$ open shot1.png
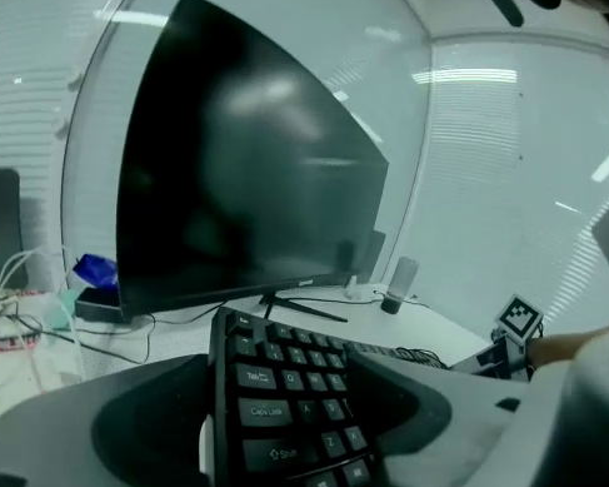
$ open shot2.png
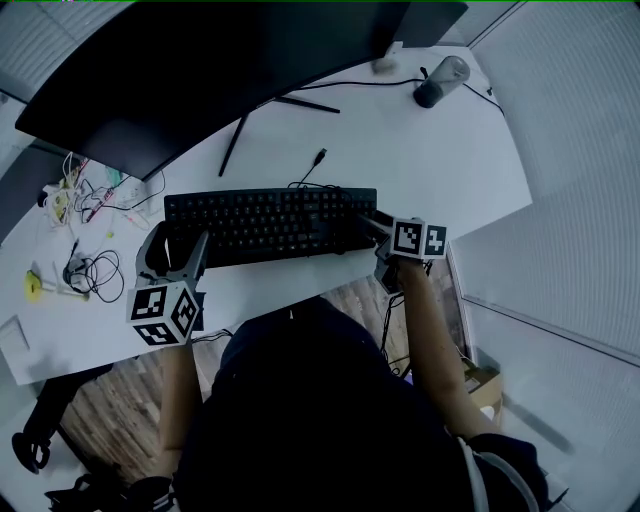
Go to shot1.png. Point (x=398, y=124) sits 75cm from the camera.
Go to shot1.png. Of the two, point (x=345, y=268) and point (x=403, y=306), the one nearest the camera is point (x=345, y=268).
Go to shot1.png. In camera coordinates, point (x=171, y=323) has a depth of 28cm.
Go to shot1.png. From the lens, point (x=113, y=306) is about 18cm away.
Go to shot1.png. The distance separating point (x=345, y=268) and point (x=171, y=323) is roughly 44cm.
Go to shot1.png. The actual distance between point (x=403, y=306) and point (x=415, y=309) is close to 7cm.
